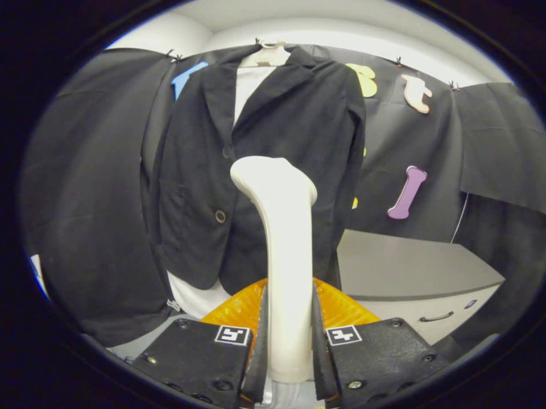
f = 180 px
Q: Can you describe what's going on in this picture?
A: A gripper holds a cream-coloured handheld device in front of a dark blazer hanging against black curtains, with colourful letter shapes on the backdrop and a grey cabinet to the right.
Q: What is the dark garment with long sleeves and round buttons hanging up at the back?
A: It is a blazer.
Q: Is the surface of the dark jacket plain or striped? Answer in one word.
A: Plain
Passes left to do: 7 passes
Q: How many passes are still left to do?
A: There are 7 passes left to do.
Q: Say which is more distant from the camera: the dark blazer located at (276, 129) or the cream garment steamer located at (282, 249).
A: the dark blazer
